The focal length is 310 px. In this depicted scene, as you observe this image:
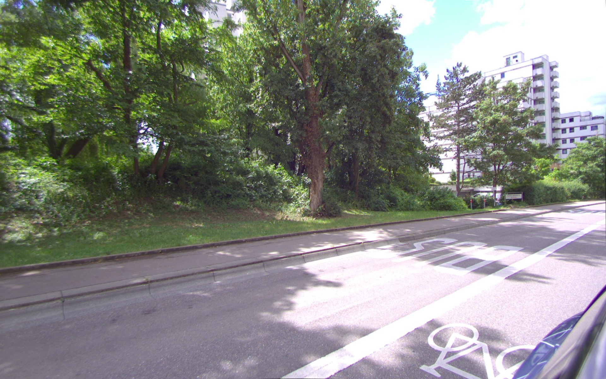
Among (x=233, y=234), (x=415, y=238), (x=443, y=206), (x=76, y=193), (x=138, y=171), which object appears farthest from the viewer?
(x=443, y=206)

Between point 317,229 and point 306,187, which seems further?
point 306,187

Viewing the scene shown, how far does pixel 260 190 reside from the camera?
14813mm

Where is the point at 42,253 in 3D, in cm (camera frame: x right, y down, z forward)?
(-498, 126, 609)

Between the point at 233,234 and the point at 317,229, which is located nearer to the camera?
the point at 233,234

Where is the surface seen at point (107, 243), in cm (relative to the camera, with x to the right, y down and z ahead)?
(-436, 126, 714)

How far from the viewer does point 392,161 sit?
24.3 meters

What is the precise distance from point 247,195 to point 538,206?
20.5 meters

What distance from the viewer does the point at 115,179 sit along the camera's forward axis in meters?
12.6

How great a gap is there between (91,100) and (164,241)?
7.39m

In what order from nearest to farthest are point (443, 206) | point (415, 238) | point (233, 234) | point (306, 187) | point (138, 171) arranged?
point (233, 234) → point (415, 238) → point (138, 171) → point (306, 187) → point (443, 206)

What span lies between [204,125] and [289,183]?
542cm

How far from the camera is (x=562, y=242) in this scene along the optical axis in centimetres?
861

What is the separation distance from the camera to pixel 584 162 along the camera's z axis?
124 feet

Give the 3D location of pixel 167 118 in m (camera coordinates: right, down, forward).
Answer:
(-4.27, -2.11, 10.18)

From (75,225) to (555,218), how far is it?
20.0m

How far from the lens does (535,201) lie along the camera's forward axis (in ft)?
80.8

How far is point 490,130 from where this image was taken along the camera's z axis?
23524 millimetres

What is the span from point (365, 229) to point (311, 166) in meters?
4.39

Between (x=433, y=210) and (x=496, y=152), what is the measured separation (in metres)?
9.56

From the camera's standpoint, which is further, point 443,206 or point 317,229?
point 443,206

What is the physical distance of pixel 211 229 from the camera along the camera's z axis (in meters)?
9.08

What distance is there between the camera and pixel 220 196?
1345 cm
